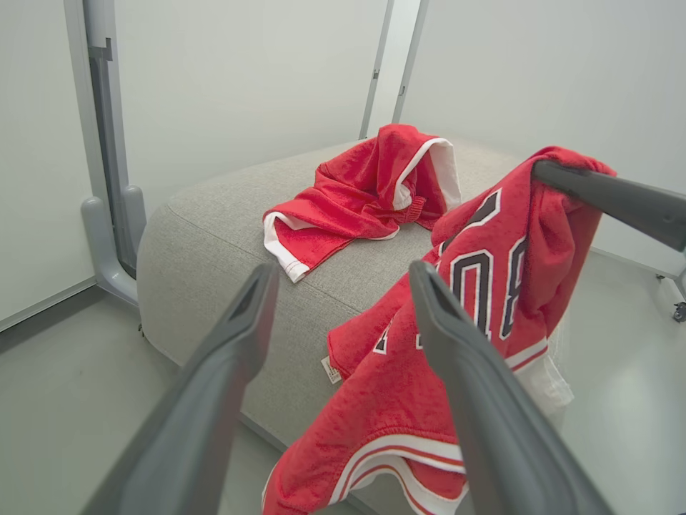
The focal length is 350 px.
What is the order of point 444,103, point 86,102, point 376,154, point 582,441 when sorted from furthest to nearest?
point 444,103
point 582,441
point 86,102
point 376,154

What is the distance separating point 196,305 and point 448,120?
121.2cm

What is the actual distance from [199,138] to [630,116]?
1.278 metres

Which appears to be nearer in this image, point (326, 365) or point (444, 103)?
point (326, 365)

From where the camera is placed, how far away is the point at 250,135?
36.24 inches

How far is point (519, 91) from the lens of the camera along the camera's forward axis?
3.786 ft

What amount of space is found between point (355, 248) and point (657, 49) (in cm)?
122.4

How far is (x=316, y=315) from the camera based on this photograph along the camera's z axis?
1.162 ft

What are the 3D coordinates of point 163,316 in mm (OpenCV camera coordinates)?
(-246, 81, 488)

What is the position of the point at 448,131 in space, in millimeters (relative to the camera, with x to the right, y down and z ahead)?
(412, -490, 1325)

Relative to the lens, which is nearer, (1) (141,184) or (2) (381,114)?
(1) (141,184)

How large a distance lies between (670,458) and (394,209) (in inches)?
29.67

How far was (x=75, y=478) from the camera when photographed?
0.470 metres

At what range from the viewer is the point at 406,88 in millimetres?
1359

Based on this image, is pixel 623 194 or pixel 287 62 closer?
pixel 623 194

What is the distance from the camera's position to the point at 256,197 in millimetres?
470

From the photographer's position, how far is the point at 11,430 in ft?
1.657

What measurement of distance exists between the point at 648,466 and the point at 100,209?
111.8 cm

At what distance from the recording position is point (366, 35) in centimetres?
119.0

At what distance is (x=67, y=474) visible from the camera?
473 millimetres

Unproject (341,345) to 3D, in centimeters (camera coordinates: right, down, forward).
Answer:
(-0.1, 7.7, 30.8)

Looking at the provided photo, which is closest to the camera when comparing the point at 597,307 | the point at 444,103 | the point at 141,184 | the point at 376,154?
the point at 376,154

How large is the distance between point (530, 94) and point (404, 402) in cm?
127.3
